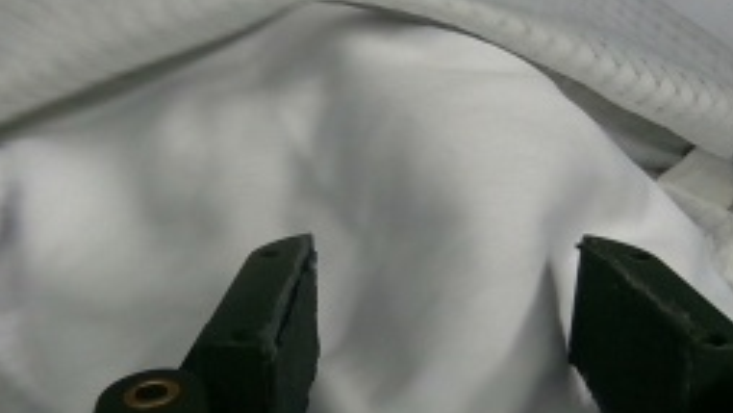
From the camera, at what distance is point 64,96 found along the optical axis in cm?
18.5

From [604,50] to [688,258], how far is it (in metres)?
0.062

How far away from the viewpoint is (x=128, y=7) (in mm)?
178

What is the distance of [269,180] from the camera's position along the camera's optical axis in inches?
7.07

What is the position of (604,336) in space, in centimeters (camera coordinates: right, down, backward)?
(3.5, 1.9, -8.9)

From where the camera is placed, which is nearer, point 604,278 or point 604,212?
point 604,278

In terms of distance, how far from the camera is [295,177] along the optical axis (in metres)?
0.177

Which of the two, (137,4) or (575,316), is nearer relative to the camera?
(575,316)

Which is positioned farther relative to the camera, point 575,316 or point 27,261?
point 27,261

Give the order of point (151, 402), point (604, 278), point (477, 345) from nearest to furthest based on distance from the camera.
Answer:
1. point (151, 402)
2. point (604, 278)
3. point (477, 345)

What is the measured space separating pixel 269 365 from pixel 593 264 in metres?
0.052

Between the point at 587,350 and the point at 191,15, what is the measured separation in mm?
139

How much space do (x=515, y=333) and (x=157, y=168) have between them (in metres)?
0.122

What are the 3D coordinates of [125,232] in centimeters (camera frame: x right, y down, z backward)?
(-7.0, 0.8, -18.5)

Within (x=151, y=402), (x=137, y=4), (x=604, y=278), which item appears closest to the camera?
(x=151, y=402)

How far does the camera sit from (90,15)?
0.178 metres

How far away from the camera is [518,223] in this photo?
0.417 ft

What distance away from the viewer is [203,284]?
0.178m

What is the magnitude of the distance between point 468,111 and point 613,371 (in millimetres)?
83

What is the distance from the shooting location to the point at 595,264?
0.305 ft

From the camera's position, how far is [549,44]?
0.560 feet

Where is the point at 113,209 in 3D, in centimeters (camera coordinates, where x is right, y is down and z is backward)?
(-7.4, 0.1, -18.7)

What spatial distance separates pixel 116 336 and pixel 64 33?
0.085 metres
